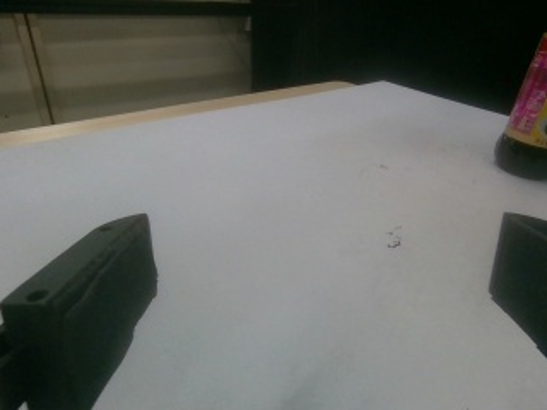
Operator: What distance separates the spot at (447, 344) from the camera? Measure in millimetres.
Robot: 189 millimetres
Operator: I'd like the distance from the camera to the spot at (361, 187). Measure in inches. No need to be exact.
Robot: 13 inches
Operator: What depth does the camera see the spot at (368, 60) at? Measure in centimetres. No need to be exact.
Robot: 106 centimetres
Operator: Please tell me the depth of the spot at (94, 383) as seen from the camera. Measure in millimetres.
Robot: 68 millimetres
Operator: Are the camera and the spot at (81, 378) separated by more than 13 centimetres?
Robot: nope
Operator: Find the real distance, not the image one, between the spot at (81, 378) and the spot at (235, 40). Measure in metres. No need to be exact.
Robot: 1.93 metres
